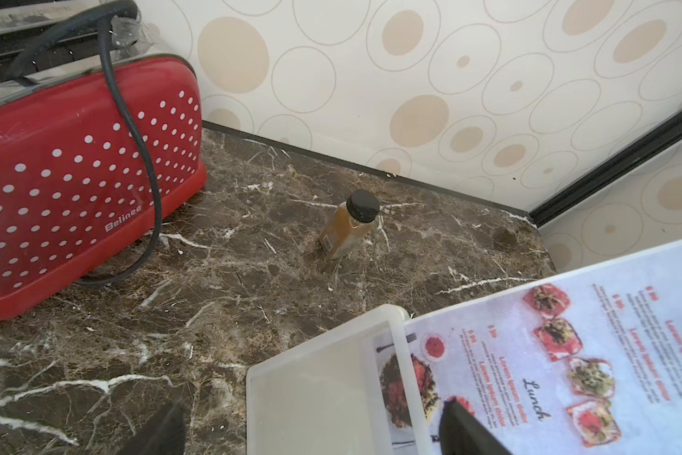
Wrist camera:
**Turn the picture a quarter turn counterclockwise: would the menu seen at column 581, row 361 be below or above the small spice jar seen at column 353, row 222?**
Above.

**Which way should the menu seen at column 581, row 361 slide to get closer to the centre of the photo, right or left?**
Left.

